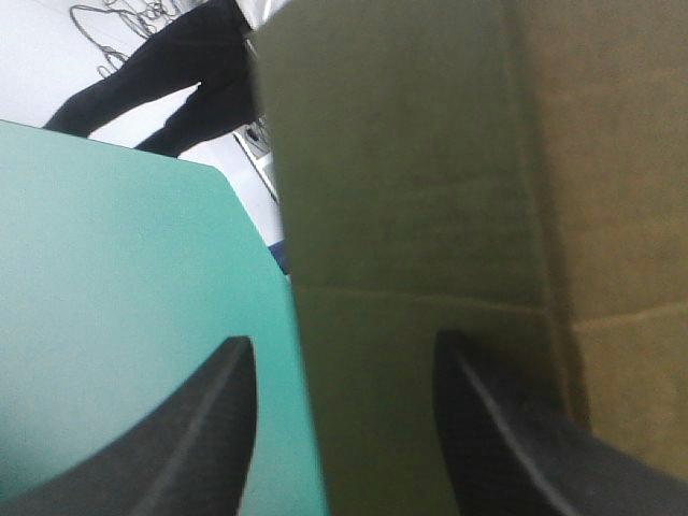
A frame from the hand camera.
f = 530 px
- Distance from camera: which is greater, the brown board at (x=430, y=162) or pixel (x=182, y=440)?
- The brown board at (x=430, y=162).
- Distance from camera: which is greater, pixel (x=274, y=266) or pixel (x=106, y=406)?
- Pixel (x=274, y=266).
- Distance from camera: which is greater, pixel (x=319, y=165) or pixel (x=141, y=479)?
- Pixel (x=319, y=165).
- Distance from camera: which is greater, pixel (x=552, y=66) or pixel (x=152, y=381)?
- Pixel (x=152, y=381).
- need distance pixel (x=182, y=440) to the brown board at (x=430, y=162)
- 76 mm.
